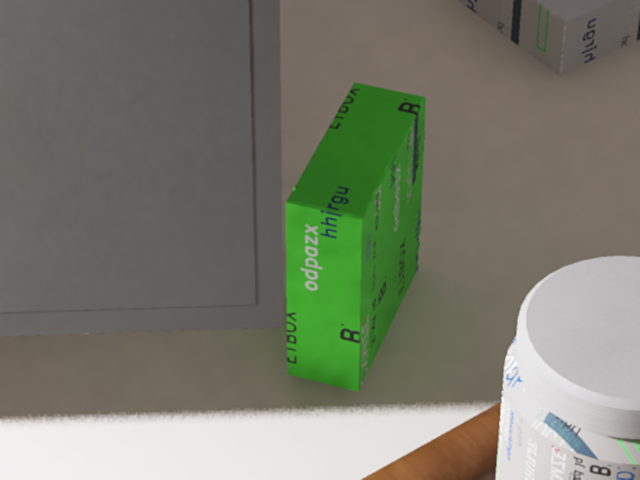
Camera-to-box located at (354, 235) range? Around 30.1 inches.
Estimate, in the real 3D scene, the distance from the box located at (354, 235) to the spot at (306, 184). That's roughly 1.0 inches.
Which of the spot at (289, 431) and the spot at (572, 466) is at the greater distance from the camera? The spot at (289, 431) is farther.
Tell me if the spot at (600, 478) is nearer to the camera than 13 inches. No
Which is the more faraway one, the spot at (469, 382) or the spot at (21, 78)? The spot at (469, 382) is more distant.
